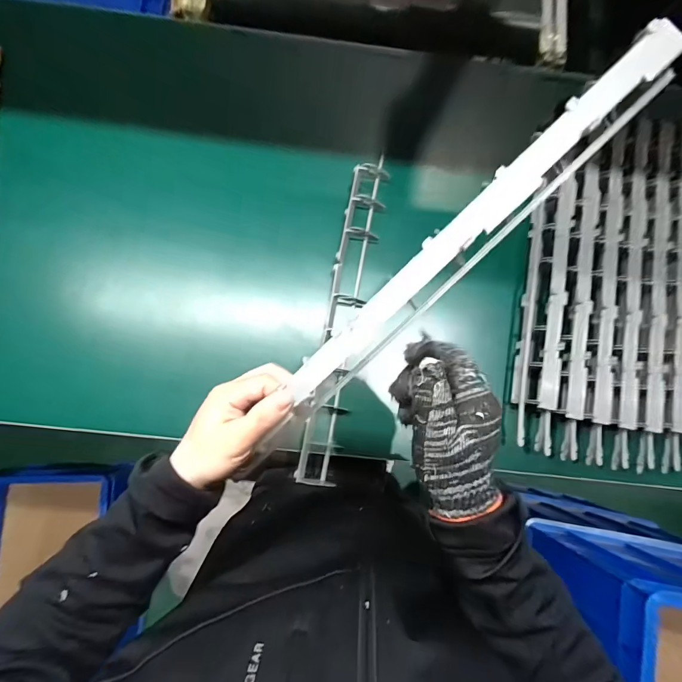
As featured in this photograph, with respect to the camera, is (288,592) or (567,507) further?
(567,507)

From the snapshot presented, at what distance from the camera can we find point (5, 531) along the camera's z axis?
111.1 cm

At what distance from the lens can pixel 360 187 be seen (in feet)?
1.718

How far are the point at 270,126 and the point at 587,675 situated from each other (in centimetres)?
86.3

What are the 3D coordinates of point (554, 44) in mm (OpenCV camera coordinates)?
(336, -466, 588)

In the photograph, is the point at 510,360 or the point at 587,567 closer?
the point at 510,360

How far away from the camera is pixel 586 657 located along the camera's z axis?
0.866 feet

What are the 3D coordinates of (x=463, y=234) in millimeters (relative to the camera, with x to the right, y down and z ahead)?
(84, -73, 256)

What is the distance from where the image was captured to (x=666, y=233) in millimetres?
493

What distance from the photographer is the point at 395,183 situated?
22.04 inches

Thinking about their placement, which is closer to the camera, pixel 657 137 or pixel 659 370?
pixel 659 370

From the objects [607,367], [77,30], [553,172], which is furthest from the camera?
[77,30]

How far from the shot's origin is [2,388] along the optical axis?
0.462m

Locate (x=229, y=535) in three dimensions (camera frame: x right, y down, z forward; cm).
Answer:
(-14.4, 25.1, 48.4)

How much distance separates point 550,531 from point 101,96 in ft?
3.463

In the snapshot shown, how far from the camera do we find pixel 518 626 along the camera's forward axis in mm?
259

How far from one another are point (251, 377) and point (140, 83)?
0.577m

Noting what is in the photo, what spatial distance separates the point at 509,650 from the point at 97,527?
31.4 cm

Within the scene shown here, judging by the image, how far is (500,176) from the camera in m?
0.252

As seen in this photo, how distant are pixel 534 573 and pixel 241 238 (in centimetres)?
50.7

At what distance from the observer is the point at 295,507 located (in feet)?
1.616

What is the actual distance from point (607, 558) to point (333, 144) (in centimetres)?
90.6

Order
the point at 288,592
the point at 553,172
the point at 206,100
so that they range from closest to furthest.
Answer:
the point at 288,592 → the point at 553,172 → the point at 206,100
